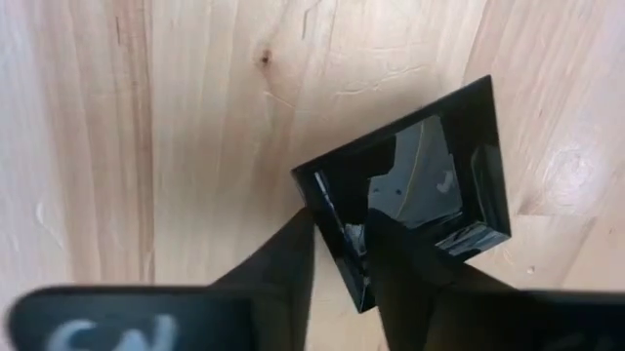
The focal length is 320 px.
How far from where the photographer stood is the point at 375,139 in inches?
3.54

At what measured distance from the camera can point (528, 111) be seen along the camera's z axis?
0.115 metres

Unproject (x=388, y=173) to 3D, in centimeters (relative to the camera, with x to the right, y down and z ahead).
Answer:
(2.3, -0.1, 9.5)

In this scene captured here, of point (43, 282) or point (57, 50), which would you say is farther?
point (43, 282)

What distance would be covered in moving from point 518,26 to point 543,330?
10.2cm

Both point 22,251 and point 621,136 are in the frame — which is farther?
point 621,136

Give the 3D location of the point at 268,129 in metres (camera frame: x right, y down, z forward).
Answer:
(-0.013, -0.014, 0.097)

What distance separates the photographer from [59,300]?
0.112ft

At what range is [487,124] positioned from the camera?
0.303 feet

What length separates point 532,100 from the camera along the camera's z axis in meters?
0.114

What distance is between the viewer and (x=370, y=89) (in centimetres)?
9.9

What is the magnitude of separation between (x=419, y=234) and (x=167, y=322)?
0.295ft

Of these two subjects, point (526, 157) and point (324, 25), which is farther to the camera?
point (526, 157)

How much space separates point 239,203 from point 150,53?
0.164ft

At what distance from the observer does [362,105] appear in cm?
10.1

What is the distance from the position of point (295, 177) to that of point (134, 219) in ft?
0.172

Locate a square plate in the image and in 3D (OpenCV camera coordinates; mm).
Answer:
(429, 185), at (37, 3, 100)

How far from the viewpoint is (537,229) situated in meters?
0.140
